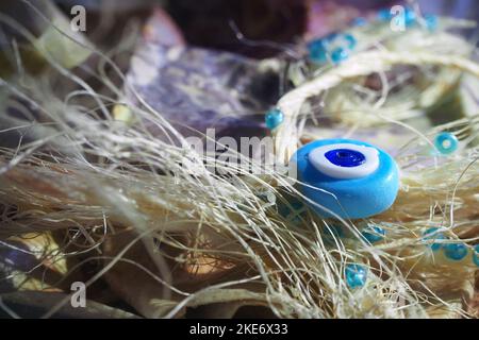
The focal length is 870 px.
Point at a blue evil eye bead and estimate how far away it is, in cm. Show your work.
Location: (346, 177)
Opposite edges: (290, 163), (397, 190)
Span in the image = sqrt((397 - 290)^2 + (190 - 163)^2) = 110 px
Real span ≈ 1.1 cm
Distance = focal length * real span / span in the image = 870 * 1.1 / 110 = 8.7 cm
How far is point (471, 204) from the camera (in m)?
0.093
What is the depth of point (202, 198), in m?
0.090
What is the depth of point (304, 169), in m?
0.088
